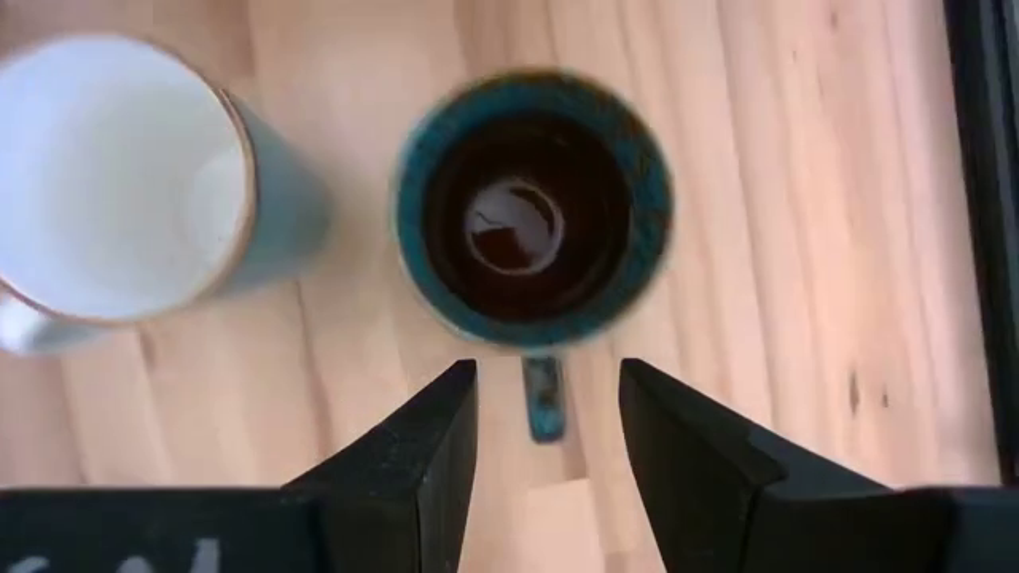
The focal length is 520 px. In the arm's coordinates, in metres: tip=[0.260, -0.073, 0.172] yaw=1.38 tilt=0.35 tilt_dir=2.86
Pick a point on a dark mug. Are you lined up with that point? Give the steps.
Dark mug: pixel (534, 207)
Where the gripper would land: (533, 338)
Error right in the picture ≈ 0.007 m
Error up in the picture ≈ 0.062 m
Picture right, in the arm's axes = (cos(yaw), sin(yaw)) = (cos(1.38), sin(1.38)) = (0.190, 0.982)
Picture up, in the arm's axes = (-sin(yaw), cos(yaw)) = (-0.982, 0.190)
Move = error right * picture right + error up * picture up = 0.007 * (0.190, 0.982) + 0.062 * (-0.982, 0.190) = (-0.060, 0.019) m
Target = tip + move = (0.260, -0.073) + (-0.060, 0.019) = (0.200, -0.054) m
Distance to move = sqrt((-0.060)^2 + 0.019^2) = 0.063 m
Lined up (within 0.02 m)? 0.063 >= 0.02, so no
